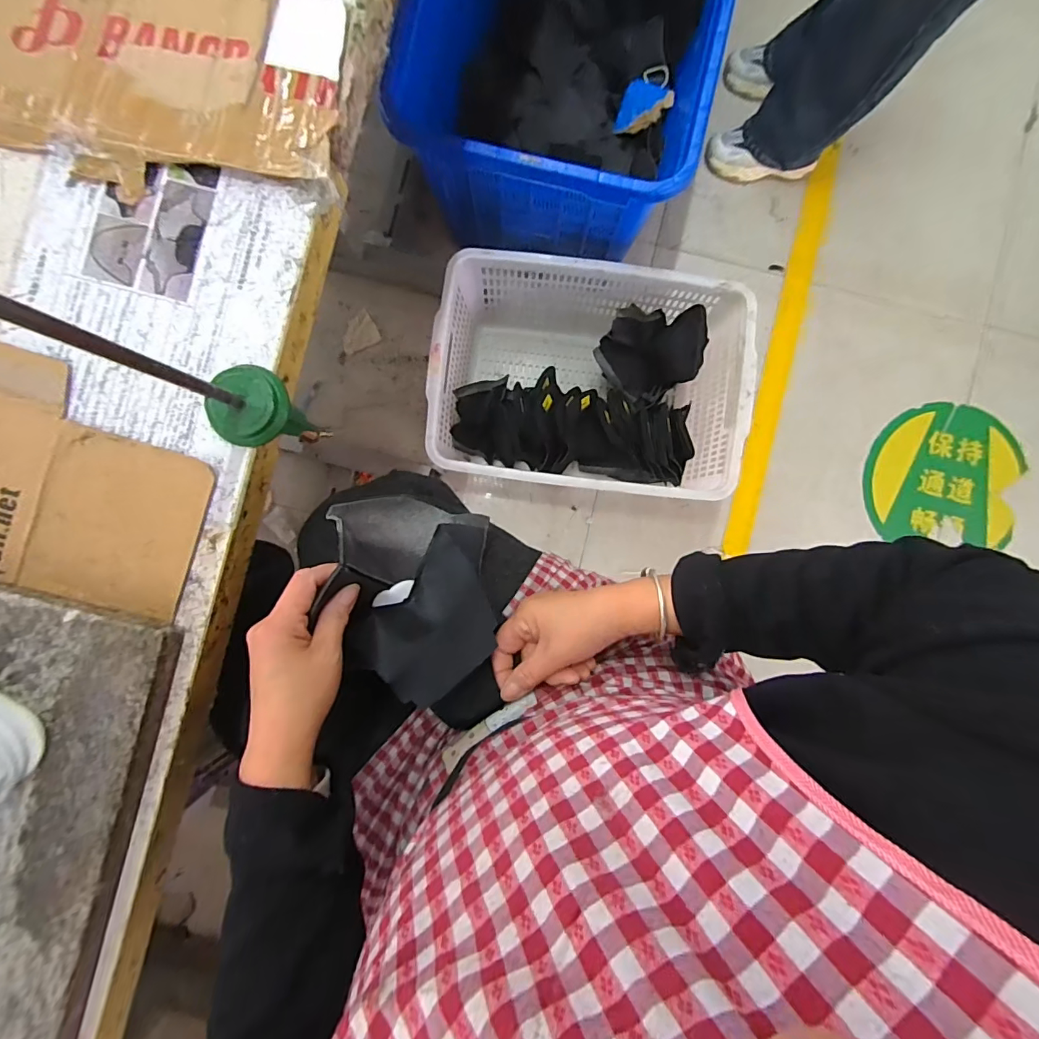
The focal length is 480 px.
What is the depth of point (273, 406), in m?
0.365
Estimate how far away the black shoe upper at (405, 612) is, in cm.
41.4
